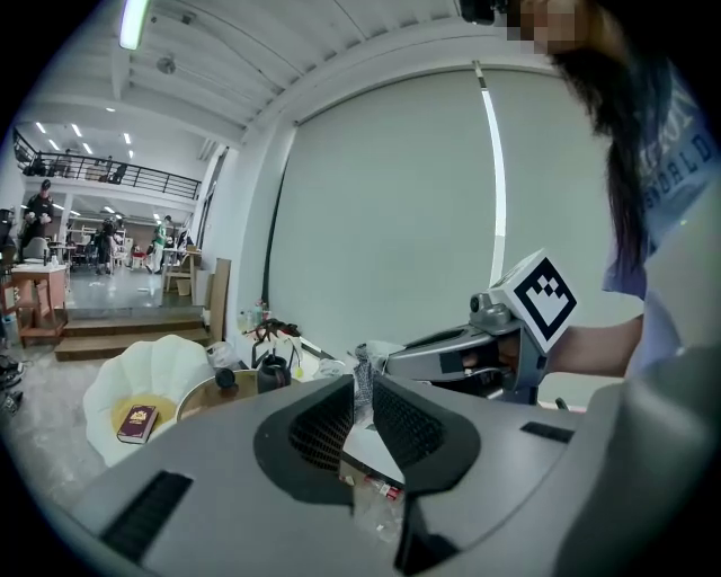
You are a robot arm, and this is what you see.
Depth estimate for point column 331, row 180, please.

106.1 centimetres

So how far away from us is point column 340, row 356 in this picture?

101.1 centimetres

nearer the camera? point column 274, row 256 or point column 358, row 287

Point column 358, row 287

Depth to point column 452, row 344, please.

14.3 centimetres

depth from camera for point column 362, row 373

70.8 centimetres

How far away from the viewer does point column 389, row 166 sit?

82.6 centimetres

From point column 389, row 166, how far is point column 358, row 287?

71.3 centimetres

